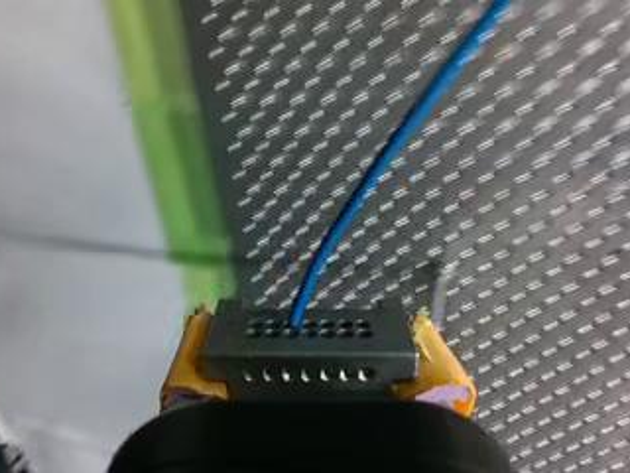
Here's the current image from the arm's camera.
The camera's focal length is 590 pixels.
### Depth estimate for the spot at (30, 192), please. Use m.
About 0.467 metres from the camera.

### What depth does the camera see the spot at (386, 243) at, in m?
The camera is 0.392 metres from the spot at (386, 243).

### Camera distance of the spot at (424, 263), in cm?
Approximately 39.1 centimetres.

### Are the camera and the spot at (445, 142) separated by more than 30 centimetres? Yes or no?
yes

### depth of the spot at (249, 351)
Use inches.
Roughly 4.8 inches from the viewpoint.

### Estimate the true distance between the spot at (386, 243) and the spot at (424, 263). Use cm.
2.8 centimetres or so.

